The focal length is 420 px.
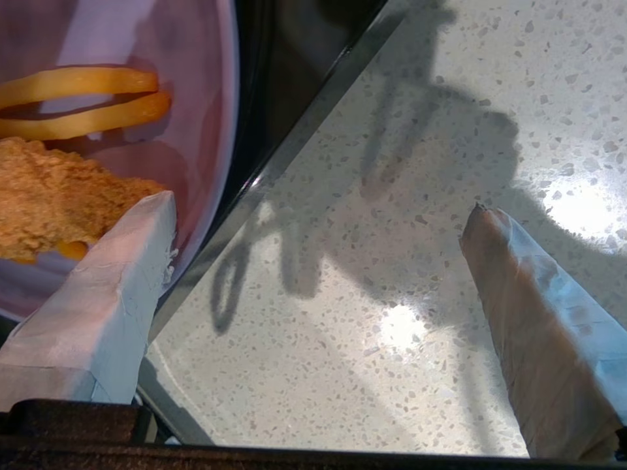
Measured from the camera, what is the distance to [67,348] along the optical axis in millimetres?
70

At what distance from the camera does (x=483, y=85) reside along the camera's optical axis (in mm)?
154

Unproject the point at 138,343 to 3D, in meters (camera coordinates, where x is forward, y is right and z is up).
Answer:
(0.091, -0.039, -0.024)

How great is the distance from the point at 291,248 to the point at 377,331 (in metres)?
0.06

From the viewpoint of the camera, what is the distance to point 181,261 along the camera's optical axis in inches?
5.49

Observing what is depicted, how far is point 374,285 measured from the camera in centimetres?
19.0

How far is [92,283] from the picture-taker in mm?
85

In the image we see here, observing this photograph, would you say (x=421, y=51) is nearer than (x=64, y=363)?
No

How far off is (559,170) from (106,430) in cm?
15.9

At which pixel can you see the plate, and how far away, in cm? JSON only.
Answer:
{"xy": [187, 53], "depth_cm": 13.2}

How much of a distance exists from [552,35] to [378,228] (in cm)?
8.9

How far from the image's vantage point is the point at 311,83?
129mm

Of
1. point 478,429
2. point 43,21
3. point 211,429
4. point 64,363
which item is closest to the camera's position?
point 64,363

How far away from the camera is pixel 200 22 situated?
125 mm

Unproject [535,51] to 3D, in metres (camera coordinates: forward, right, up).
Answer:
(0.146, 0.073, 0.061)

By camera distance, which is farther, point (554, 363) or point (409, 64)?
point (409, 64)

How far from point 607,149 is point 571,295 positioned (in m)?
0.09

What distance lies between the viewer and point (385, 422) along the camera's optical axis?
21.1 cm
